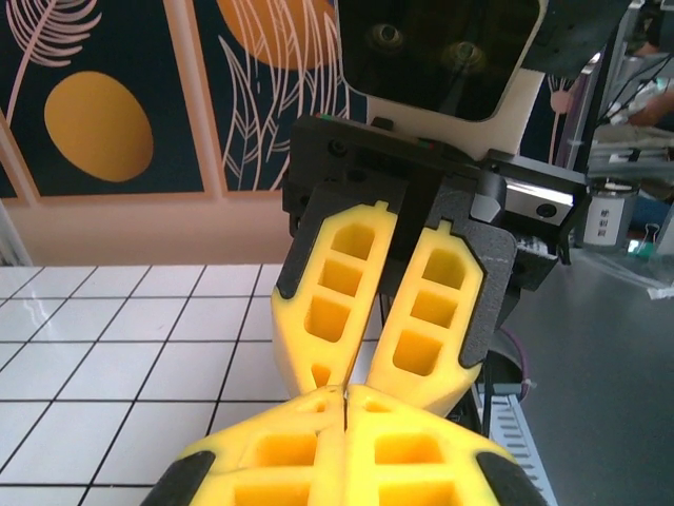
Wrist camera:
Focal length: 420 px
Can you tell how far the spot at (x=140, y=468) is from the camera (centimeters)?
41.2 centimetres

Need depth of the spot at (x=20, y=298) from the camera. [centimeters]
66.8 centimetres

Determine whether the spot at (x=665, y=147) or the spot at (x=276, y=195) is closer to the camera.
The spot at (x=276, y=195)

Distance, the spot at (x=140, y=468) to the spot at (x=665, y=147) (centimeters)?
134.9 centimetres

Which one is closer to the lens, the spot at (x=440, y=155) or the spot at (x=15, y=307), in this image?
The spot at (x=440, y=155)

